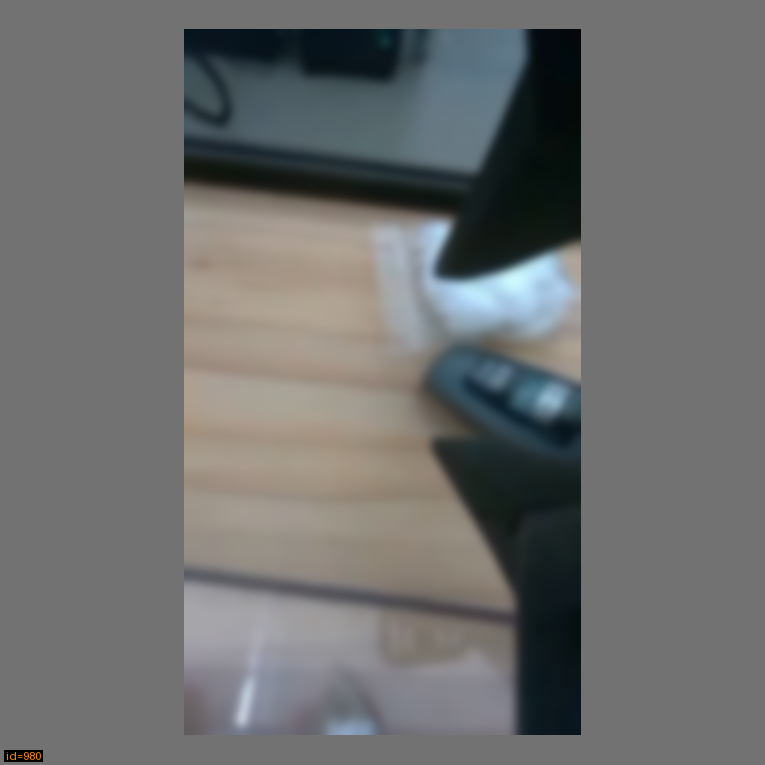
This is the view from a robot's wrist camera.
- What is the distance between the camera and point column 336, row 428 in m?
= 0.170
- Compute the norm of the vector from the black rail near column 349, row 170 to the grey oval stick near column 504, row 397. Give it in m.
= 0.170
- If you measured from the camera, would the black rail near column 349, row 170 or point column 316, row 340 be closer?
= point column 316, row 340
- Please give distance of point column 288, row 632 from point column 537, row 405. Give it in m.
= 0.133
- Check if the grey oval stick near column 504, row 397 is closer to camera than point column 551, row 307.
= Yes.
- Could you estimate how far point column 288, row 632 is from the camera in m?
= 0.134
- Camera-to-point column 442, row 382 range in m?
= 0.166
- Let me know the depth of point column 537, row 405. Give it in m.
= 0.150
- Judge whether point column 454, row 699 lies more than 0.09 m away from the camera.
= Yes.
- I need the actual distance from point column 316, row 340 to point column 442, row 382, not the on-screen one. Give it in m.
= 0.070
